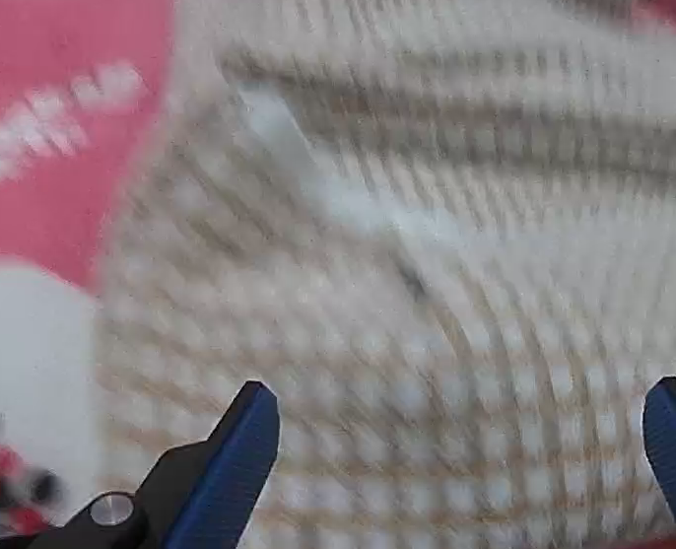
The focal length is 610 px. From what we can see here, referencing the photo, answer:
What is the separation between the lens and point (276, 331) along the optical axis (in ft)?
0.62

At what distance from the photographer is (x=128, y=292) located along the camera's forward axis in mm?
181

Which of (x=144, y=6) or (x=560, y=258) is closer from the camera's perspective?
(x=560, y=258)

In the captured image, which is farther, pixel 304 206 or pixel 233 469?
pixel 304 206

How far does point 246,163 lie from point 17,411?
12.1 centimetres

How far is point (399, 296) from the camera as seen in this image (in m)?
0.20

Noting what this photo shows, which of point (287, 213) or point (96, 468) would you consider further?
point (287, 213)

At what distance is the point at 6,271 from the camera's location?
20.2 centimetres

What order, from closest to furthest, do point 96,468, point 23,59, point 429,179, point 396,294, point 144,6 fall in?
point 96,468 < point 396,294 < point 429,179 < point 23,59 < point 144,6

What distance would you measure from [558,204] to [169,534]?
8.36 inches

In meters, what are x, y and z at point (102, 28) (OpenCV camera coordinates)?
(-0.142, -0.137, 0.313)

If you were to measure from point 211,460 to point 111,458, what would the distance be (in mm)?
96

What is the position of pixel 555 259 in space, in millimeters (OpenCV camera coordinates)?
(80, -5, 214)

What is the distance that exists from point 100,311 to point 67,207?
0.06m

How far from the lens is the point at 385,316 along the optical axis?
7.59 inches

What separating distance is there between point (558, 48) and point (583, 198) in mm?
109

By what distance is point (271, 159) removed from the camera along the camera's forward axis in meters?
0.23

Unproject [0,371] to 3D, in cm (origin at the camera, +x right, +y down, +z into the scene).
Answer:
(-11.4, 3.3, 17.9)

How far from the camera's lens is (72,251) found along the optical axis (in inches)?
8.48

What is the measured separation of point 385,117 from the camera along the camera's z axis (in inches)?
9.99

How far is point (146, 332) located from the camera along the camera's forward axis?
18.5cm

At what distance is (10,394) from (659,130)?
12.39 inches

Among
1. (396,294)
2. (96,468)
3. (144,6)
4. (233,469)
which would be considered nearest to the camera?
(233,469)
